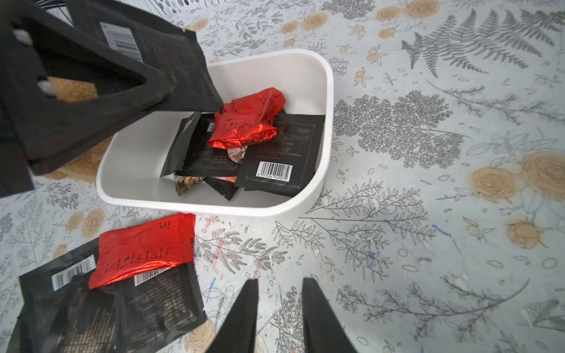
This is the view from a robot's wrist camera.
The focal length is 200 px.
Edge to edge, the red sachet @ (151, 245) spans 5.0 centimeters.
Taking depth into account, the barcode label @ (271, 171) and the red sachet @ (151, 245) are 14.2 centimeters apart.
